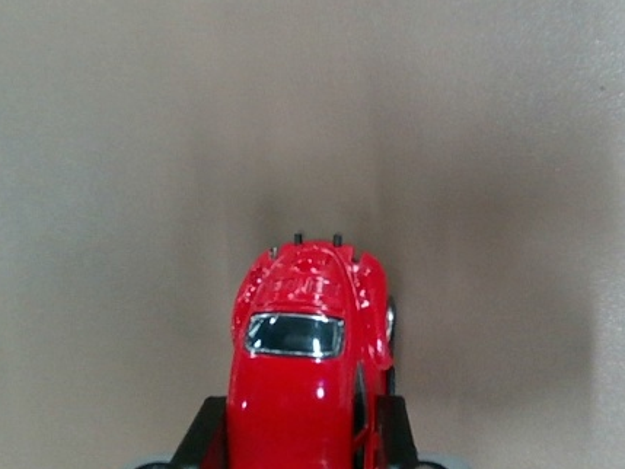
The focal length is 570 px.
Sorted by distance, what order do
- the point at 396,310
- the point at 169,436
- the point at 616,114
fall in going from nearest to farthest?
the point at 616,114 → the point at 396,310 → the point at 169,436

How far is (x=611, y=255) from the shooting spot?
14.6 cm

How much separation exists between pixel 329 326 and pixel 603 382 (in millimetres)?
79

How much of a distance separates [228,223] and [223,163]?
0.063ft

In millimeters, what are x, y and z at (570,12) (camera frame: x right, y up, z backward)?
(65, 56, -137)

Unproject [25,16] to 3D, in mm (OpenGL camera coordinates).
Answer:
(-99, 75, -196)

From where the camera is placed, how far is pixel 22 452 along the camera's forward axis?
239 millimetres

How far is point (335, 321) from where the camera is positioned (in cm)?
14.0

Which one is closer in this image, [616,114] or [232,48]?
[616,114]

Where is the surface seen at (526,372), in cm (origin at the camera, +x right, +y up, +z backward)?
(6.1, -3.9, -16.0)

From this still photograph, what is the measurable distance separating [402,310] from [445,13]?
85 millimetres

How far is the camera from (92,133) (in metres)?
0.195

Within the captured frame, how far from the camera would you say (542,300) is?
15.4 centimetres

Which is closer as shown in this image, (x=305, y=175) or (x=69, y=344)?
(x=305, y=175)

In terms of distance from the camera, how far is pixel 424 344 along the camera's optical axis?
16.9cm

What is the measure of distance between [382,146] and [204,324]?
86 mm

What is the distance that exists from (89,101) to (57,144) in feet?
0.070

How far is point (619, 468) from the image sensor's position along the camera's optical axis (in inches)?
6.16

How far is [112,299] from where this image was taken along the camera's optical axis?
0.207 m

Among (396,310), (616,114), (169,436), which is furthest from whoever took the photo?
(169,436)

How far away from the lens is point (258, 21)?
0.167 metres
